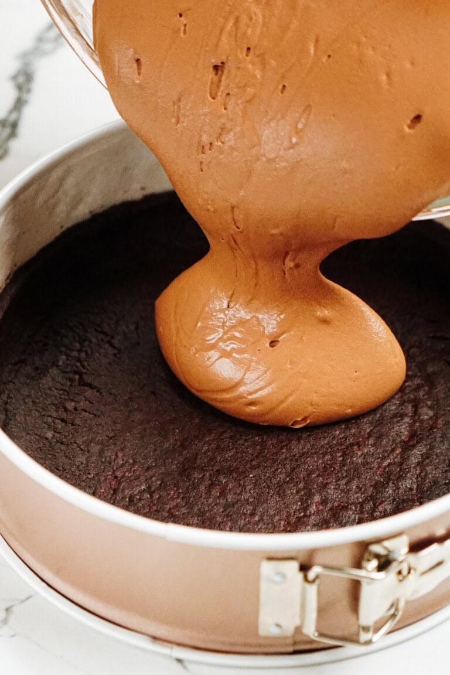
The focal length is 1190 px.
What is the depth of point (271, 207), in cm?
53.1
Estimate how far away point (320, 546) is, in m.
0.483
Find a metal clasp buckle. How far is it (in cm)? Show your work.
Position in the image: (370, 595)
Edge pixels: (307, 634), (405, 561)
Size in pixels = sqrt((405 - 307)^2 + (634 - 561)^2) = 122 px
Real size ≈ 5.2 cm
Distance from the camera = focal length * real size / size in pixels = 1190 * 5.2 / 122 = 50.7 cm
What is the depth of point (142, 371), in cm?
65.6
